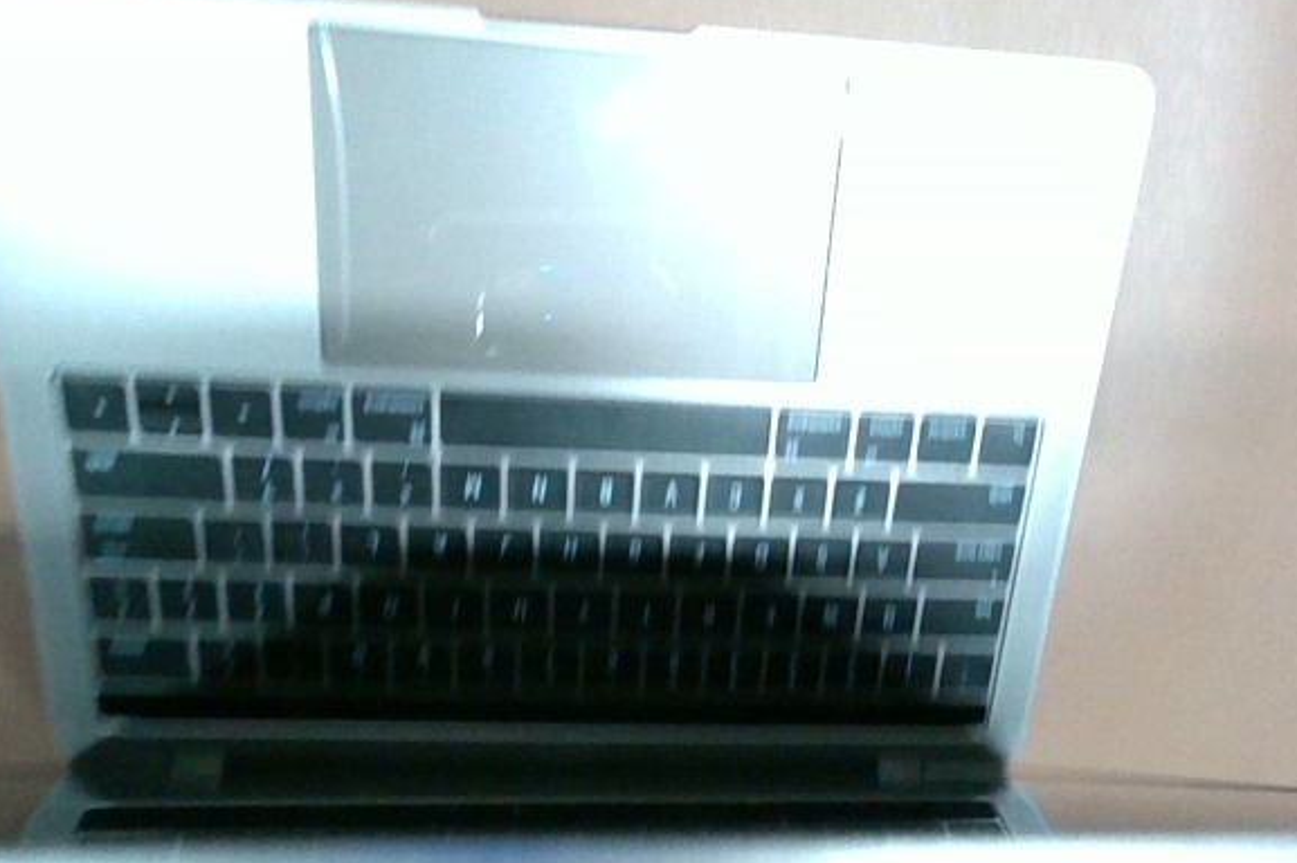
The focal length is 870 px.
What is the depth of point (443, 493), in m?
0.245
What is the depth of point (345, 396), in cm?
23.5
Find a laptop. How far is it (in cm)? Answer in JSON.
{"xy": [587, 216], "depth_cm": 22.7}
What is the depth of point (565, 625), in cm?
26.0
